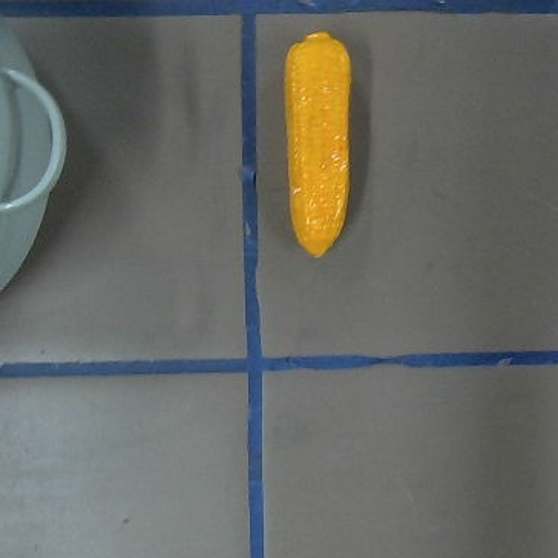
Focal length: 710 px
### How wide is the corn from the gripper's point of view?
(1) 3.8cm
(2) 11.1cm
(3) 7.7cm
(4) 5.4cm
1

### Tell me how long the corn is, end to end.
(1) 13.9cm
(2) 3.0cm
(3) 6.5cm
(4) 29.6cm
1

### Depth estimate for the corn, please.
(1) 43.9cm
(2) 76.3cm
1

